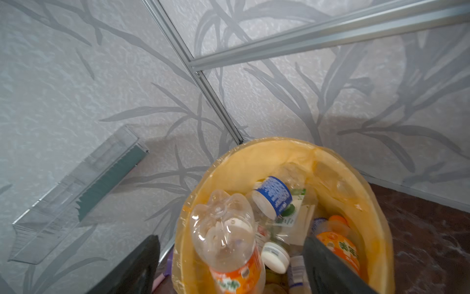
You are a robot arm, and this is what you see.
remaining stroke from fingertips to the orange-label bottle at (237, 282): 6.0 centimetres
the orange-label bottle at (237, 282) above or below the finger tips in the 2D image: below
